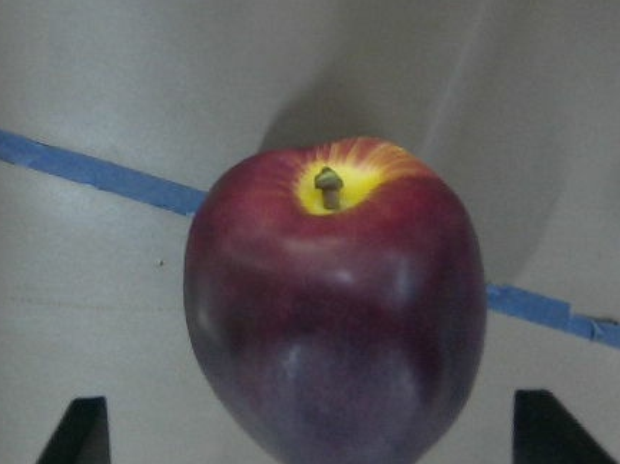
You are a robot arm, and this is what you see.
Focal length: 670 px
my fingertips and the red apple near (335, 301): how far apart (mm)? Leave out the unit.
38

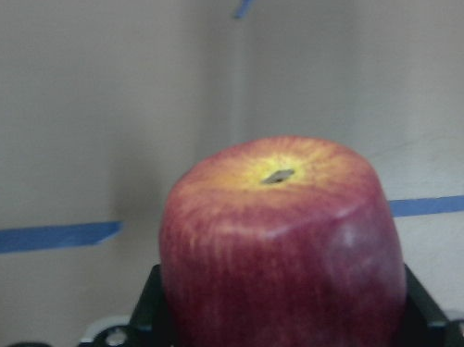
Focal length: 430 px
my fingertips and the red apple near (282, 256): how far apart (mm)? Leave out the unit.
50

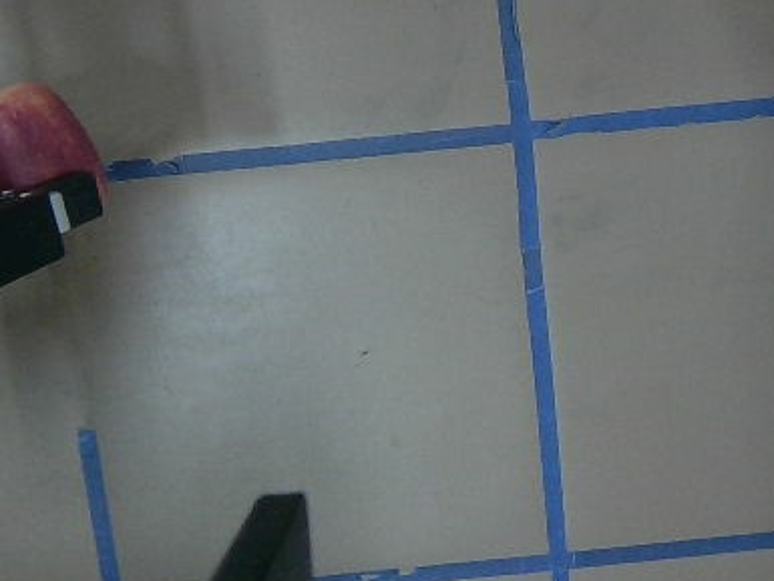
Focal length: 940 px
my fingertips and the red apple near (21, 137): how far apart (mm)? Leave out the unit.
345

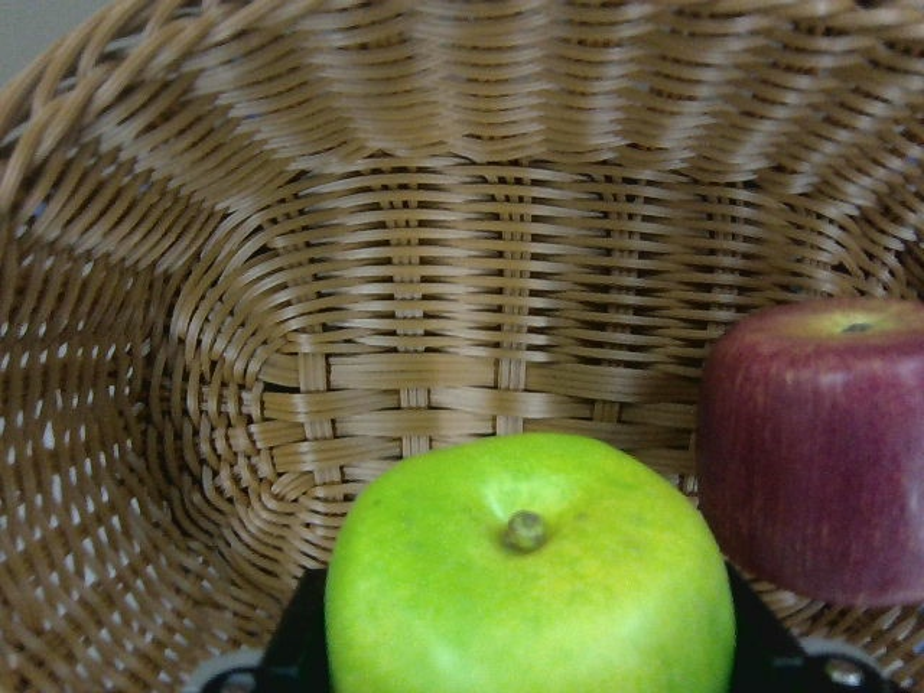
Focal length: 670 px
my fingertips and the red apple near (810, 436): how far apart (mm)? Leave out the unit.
84

